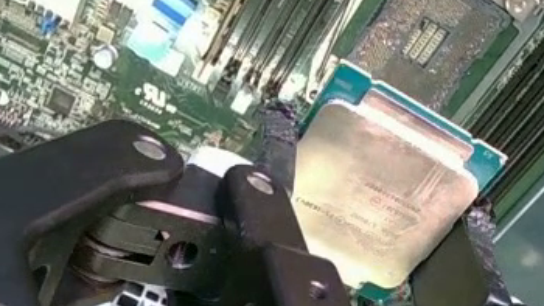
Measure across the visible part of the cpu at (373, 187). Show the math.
Real span ≈ 4.3 cm
Opposite edges: (296, 140), (446, 232)
Span in pixels = sqrt((446 - 296)^2 + (232 - 140)^2) = 176 px
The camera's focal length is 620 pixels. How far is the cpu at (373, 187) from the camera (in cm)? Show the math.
Depth = focal length * real span / span in pixels = 620 * 4.3 / 176 = 15.1 cm
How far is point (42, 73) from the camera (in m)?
0.287
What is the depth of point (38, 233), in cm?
7.7
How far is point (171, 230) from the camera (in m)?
0.102
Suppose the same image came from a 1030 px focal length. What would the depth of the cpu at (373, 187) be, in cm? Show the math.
Depth = focal length * real span / span in pixels = 1030 * 4.3 / 176 = 25.2 cm
